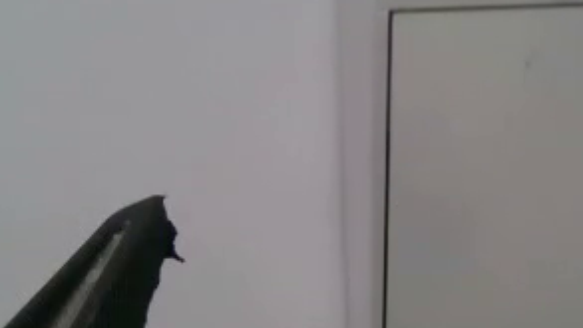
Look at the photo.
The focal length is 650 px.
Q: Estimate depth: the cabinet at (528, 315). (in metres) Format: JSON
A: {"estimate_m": 0.42}
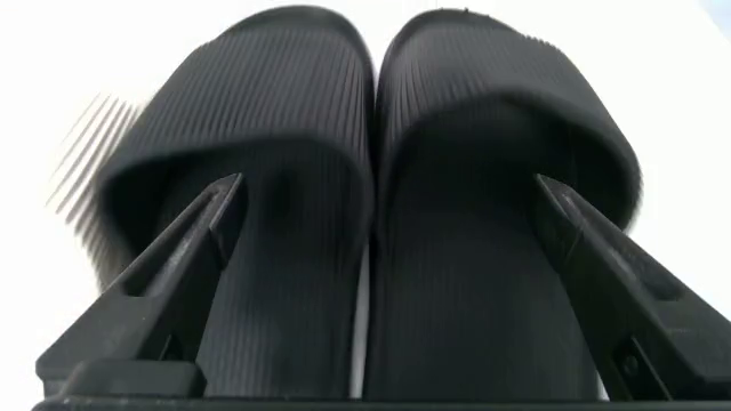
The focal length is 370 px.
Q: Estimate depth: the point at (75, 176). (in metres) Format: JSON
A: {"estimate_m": 0.19}
